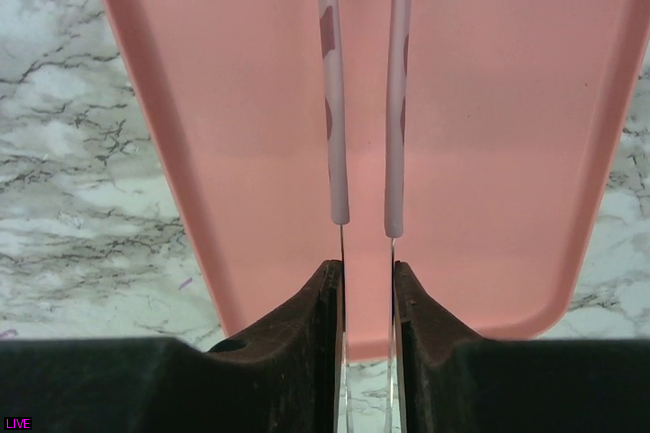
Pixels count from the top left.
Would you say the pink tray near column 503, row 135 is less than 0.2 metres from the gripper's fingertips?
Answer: yes
